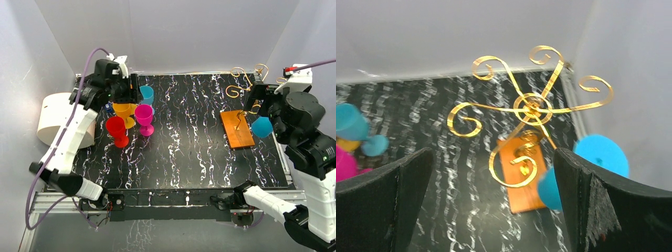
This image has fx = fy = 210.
How far to the left or right of where the gripper is pointing is the hooks located at [530, 107] (inches)?
My estimate is 2.0 inches right.
How far to the left or right of where the gripper is pointing is the base plate located at [517, 191] (inches)?
My estimate is 1.8 inches right.
Forward distance along the gripper's axis, fingertips to the base plate located at [517, 191] (inches)?
About 5.4 inches.
tcp to the hooks located at [530, 107] along the approach axis, how far
In inches, please.
Estimated 5.5 inches.
